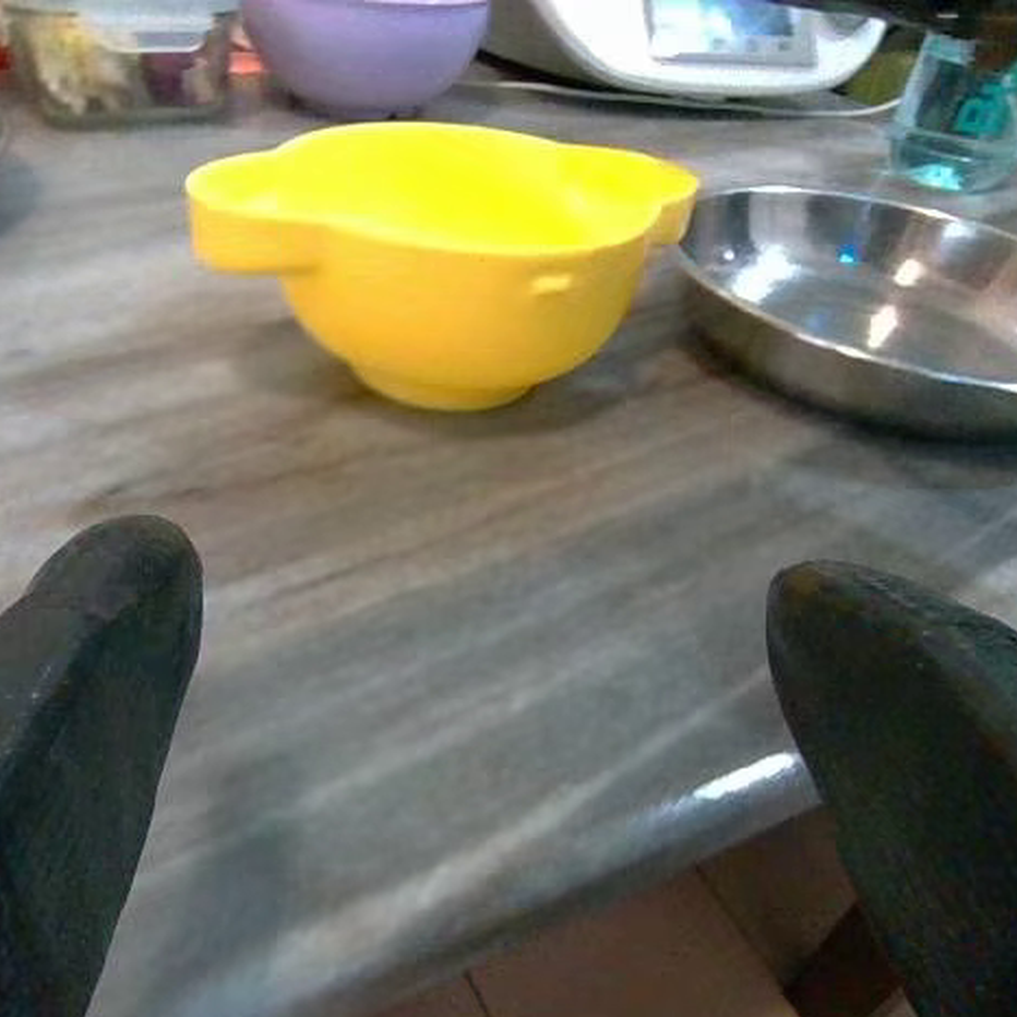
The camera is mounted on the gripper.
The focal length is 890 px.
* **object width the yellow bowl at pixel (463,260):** 11.2cm.
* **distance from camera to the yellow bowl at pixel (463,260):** 20.1cm.
